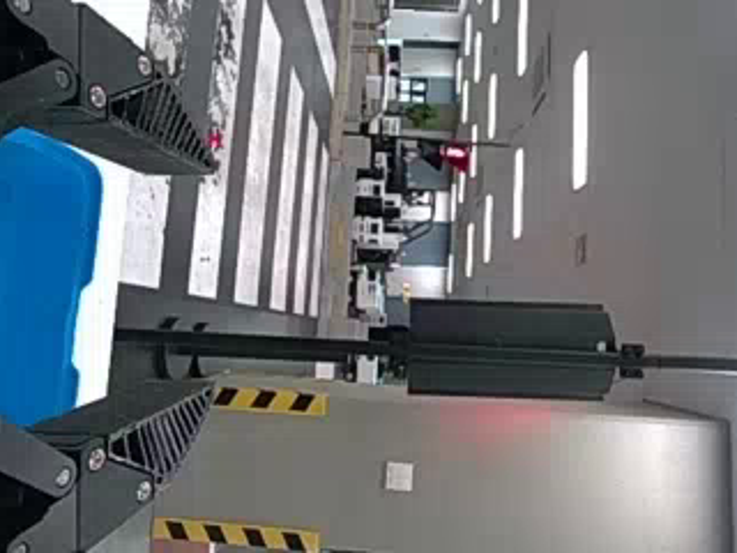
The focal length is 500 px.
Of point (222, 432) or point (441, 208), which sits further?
point (441, 208)

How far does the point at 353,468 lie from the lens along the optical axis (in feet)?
7.775

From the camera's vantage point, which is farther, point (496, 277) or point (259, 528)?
point (496, 277)

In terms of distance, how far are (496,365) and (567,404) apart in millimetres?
1000

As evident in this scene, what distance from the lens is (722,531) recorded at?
222.9 centimetres

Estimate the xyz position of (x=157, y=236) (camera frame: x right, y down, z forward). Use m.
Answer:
(-0.969, -0.186, 2.328)

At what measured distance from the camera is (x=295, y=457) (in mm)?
2392

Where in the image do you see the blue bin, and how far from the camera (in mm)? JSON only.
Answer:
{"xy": [31, 277], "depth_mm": 486}

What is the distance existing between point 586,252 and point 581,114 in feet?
4.237

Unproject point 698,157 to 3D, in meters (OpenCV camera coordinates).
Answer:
(1.823, -0.655, 2.680)

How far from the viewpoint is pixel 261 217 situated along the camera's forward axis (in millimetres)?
3936

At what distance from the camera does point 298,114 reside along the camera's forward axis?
494.6cm

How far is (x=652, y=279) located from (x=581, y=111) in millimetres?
2048

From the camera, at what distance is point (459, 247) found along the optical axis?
7840 mm

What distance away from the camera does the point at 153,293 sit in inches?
91.74

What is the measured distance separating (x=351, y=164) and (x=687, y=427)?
5.928 metres

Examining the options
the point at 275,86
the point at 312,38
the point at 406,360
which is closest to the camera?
the point at 406,360

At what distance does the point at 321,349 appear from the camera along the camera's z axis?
5.634 feet
